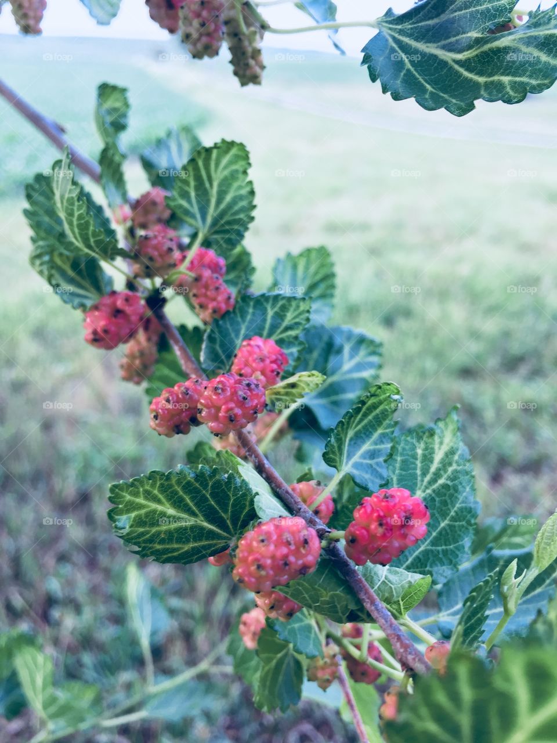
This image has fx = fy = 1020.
How wide does the unripe mulberry at [275, 554] measure? Answer in centimeters. Format: JSON Answer: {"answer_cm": 1.2}
Give an estimate of the overall length of the unripe mulberry at [275, 554]. Answer in centimeters. Format: JSON Answer: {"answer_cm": 1.8}
Please tell me the depth of the branch at [245, 441] as seen from the camera. Answer in centimeters. Format: JSON Answer: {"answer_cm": 21.8}
